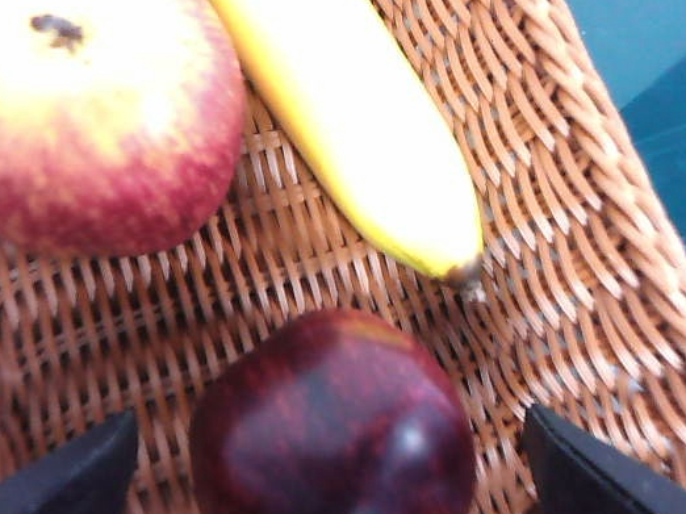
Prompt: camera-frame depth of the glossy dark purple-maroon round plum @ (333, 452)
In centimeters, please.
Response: 10.5

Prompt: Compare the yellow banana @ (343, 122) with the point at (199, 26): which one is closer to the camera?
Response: point at (199, 26)

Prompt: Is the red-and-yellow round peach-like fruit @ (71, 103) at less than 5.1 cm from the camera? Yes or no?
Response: No.

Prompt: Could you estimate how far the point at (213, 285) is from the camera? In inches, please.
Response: 6.9

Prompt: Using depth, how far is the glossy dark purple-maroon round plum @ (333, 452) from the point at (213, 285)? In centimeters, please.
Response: 8.4

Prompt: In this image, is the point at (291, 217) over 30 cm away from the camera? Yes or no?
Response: No.

